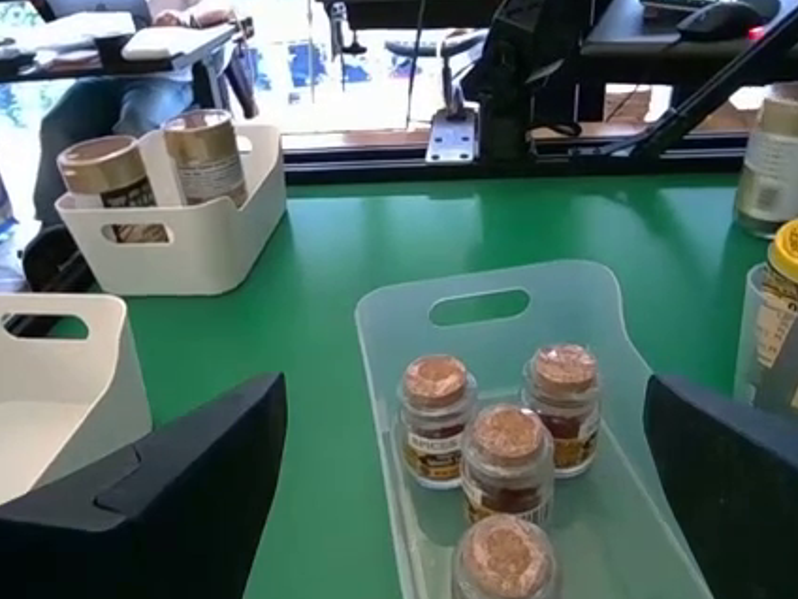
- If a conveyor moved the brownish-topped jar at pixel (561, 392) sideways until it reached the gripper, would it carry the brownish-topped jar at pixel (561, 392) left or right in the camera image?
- left
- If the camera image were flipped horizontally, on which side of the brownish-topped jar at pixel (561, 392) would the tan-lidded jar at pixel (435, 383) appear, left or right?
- right
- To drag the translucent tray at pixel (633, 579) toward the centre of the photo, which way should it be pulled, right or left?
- left
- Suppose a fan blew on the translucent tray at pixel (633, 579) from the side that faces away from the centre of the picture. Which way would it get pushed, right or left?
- left
